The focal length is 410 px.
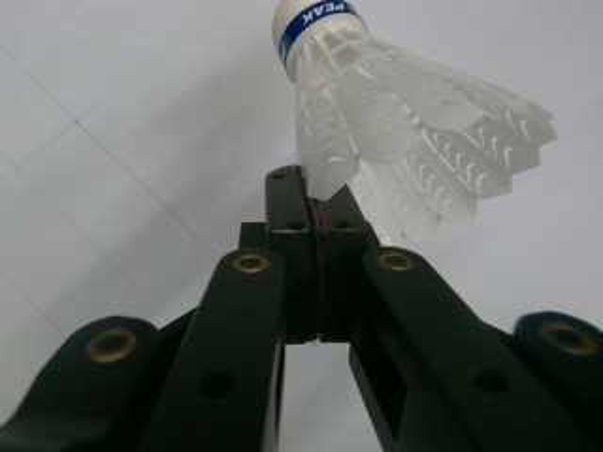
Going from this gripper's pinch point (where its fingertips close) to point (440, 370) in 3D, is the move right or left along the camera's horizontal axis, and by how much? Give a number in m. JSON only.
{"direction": "right", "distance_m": 0.020}

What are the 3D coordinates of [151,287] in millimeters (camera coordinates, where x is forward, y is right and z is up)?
(157, -59, -24)

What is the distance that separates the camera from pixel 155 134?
0.562 feet

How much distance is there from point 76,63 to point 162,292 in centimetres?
10.7

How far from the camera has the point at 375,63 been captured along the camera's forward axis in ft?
0.335

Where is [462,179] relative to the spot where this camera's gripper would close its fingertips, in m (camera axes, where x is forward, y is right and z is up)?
(0.010, 0.046, 0.009)

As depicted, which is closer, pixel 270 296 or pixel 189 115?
pixel 270 296

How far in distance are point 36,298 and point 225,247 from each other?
0.073 metres

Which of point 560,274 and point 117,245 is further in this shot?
point 560,274

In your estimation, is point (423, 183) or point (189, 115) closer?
point (423, 183)

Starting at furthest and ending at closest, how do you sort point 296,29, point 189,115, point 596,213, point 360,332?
point 596,213
point 189,115
point 296,29
point 360,332

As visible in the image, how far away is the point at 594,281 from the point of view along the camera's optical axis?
0.197 m

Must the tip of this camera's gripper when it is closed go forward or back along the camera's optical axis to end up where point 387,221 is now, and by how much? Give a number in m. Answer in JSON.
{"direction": "forward", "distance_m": 0.023}

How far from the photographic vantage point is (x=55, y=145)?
0.162m

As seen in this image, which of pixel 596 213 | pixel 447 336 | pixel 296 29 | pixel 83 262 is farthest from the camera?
pixel 596 213

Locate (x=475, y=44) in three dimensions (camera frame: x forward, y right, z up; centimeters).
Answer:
(21.4, 8.9, 9.3)

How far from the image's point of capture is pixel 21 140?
0.160m

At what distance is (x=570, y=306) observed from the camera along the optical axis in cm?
19.1

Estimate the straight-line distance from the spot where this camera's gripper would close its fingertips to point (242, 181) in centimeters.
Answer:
7.2

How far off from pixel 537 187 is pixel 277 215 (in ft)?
0.527

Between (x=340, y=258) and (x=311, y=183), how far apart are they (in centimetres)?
2.3

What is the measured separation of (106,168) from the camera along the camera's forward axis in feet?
0.538

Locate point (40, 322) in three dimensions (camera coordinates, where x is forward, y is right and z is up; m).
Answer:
(0.147, -0.097, -0.036)

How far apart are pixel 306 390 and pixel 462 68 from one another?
0.561 ft

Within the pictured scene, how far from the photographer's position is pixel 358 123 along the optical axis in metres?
0.098

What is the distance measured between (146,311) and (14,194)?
70 mm

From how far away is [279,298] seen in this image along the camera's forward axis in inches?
2.80
